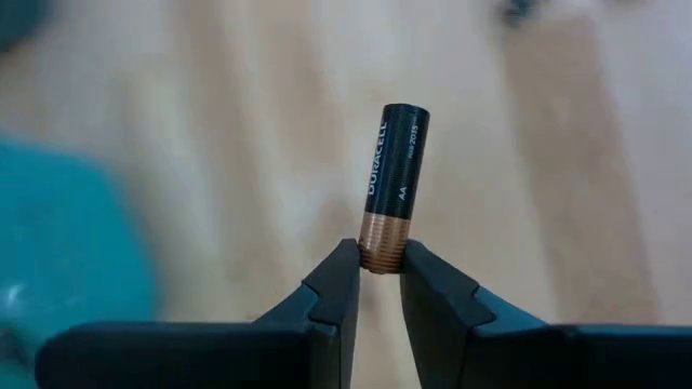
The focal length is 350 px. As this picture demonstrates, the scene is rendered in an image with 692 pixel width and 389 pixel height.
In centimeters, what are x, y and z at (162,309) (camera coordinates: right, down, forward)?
(-11.3, 6.8, 21.1)

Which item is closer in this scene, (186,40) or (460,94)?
(460,94)

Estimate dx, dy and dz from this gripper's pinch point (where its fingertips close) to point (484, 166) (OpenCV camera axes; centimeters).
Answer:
(6.0, -3.5, 7.1)

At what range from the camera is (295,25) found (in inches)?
7.53

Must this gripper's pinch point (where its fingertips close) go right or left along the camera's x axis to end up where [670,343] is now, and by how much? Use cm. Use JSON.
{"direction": "right", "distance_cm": 2.3}

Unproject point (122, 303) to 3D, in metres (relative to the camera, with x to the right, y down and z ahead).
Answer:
(-0.137, 0.064, 0.210)

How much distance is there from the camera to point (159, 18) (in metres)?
0.20

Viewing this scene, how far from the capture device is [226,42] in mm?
198

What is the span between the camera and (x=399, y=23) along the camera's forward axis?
0.601 ft

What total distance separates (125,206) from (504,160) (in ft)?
0.71

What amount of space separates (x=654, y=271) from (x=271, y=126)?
0.690ft

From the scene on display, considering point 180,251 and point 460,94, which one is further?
point 180,251

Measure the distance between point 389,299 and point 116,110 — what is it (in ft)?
0.65

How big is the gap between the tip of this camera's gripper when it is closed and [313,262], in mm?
93

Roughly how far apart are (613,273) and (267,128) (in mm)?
196

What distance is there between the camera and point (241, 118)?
19.8cm

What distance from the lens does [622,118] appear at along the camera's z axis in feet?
0.56

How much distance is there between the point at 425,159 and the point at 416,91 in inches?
1.42

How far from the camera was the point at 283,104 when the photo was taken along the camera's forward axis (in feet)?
0.64

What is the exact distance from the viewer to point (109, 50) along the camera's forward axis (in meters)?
0.21

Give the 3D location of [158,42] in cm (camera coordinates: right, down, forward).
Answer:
(-11.2, -9.1, 20.4)

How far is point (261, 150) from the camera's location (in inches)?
7.77

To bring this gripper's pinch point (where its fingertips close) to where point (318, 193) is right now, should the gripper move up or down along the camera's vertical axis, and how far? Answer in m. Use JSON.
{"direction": "up", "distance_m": 0.021}

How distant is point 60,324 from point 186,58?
18.4cm

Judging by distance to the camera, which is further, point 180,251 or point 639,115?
point 180,251
